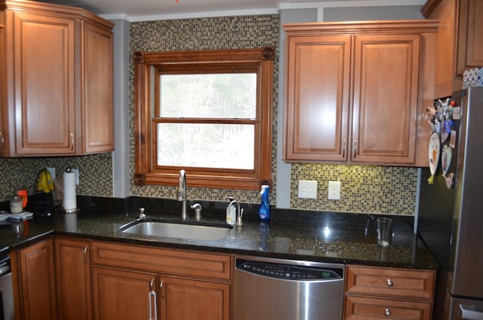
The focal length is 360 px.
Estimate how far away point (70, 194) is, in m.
2.76
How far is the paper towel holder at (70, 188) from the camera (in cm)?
276.0
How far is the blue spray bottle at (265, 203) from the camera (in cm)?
253.1
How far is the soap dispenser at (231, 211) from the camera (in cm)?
250.8
